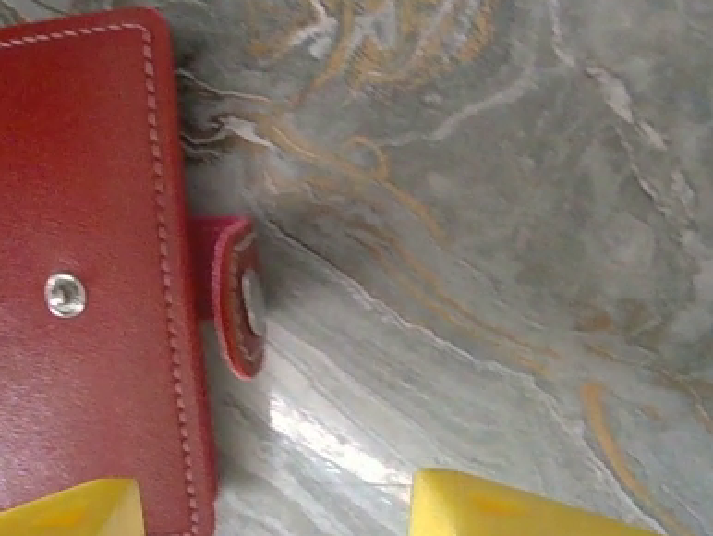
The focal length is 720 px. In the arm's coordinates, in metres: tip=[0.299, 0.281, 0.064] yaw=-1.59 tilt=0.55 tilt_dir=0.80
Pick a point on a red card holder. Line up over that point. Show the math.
Red card holder: pixel (34, 165)
Going straight down, the gripper lands at: (380, 402)
Gap right in the image ≈ -0.062 m
Gap up in the image ≈ 0.047 m
Image right, in the arm's axes = (cos(yaw), sin(yaw)) = (cos(-1.59), sin(-1.59)) = (-0.019, -1.000)
Image up, in the arm's axes = (-sin(yaw), cos(yaw)) = (1.000, -0.019)
Move = gap right × image right + gap up × image up = -0.062 × (-0.019, -1.000) + 0.047 × (1.000, -0.019) = (0.048, 0.061) m
Goal = tip + move = (0.299, 0.281) + (0.048, 0.061) = (0.347, 0.342) m
Length of the move = √(0.048² + 0.061²) = 0.078 m
Lined up before moving (within 0.02 m)? 0.078 ≥ 0.02, so no
